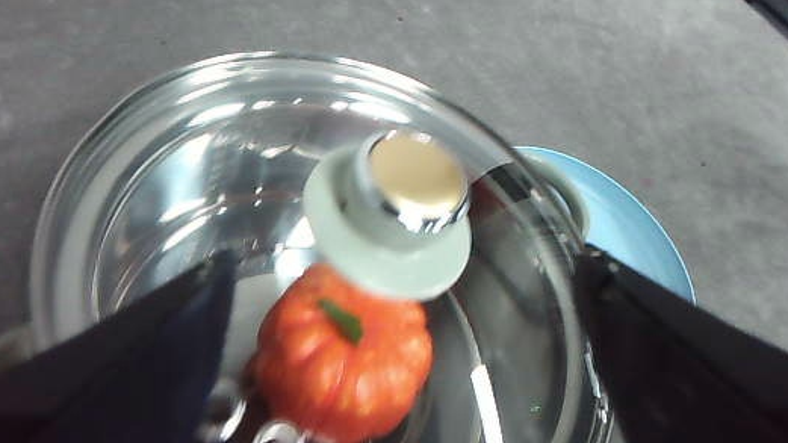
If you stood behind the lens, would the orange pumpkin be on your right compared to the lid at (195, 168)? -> yes
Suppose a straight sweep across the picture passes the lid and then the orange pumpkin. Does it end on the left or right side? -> right
